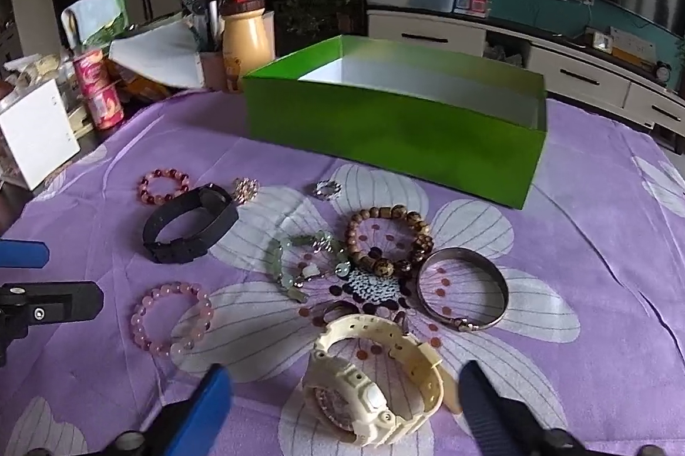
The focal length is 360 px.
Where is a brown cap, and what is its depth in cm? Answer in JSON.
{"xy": [231, 8], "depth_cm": 36.5}
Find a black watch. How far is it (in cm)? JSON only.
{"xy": [211, 196], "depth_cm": 25.5}
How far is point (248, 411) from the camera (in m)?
0.17
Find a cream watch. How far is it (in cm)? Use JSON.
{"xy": [342, 395], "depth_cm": 13.7}
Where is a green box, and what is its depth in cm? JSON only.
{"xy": [462, 122], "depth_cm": 24.3}
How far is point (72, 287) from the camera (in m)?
0.13
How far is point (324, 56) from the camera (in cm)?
40.5
